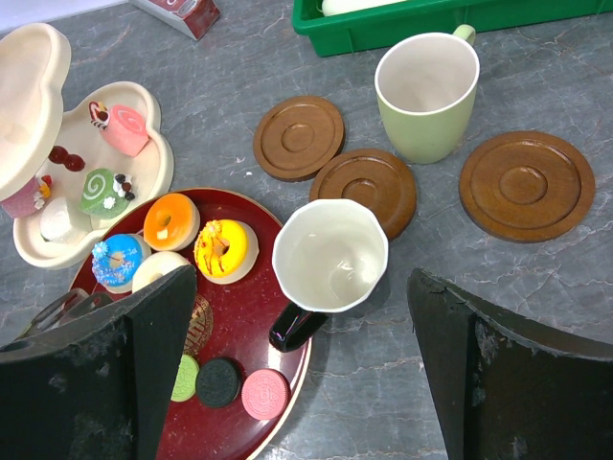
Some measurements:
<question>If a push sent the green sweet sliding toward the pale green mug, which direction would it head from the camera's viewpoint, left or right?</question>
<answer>Right.</answer>
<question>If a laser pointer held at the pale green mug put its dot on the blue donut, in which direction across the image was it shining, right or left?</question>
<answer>Left.</answer>
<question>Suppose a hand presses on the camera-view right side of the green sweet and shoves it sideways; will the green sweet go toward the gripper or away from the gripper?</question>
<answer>Away from the gripper.</answer>
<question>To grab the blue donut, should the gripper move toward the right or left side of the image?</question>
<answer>Left.</answer>
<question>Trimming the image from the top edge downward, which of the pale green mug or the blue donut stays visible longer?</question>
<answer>The blue donut.</answer>
